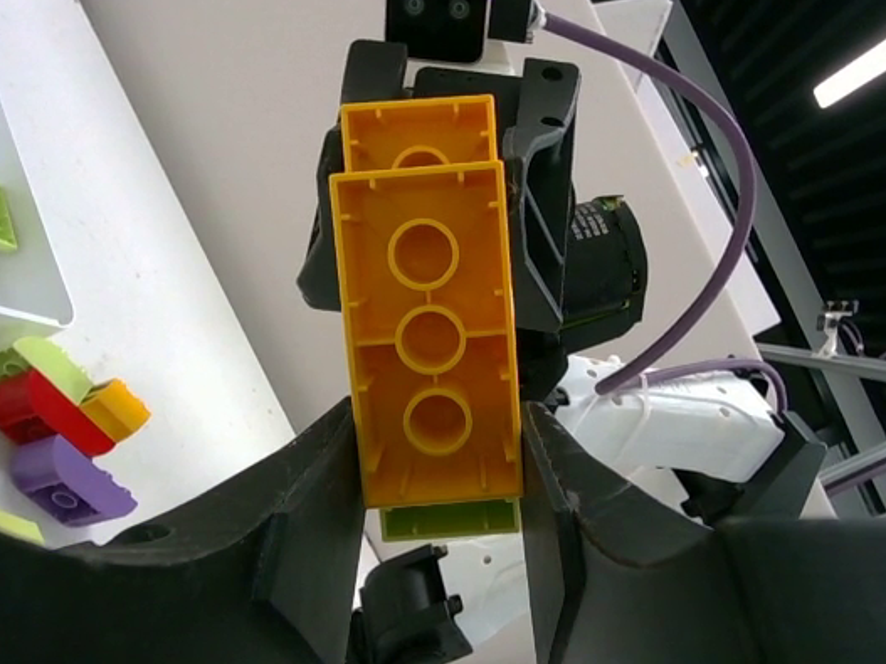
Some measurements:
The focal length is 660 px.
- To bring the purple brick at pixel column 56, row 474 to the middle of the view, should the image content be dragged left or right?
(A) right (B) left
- (A)
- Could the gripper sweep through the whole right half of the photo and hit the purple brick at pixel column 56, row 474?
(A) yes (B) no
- (B)
